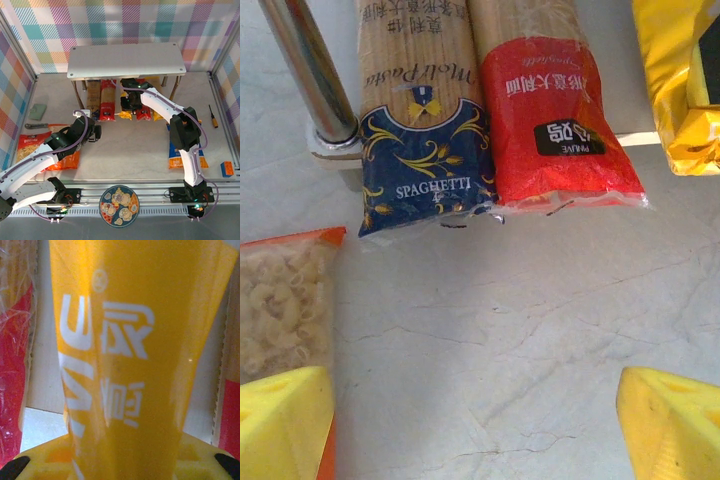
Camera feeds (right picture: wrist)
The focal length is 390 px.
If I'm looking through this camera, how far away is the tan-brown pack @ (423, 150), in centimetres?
about 21.2 cm
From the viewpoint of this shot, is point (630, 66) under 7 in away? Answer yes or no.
no
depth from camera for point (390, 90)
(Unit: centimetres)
about 22.7 cm
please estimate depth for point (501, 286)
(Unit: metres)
about 0.285 m
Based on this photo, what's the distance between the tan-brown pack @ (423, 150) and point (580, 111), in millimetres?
about 90 mm
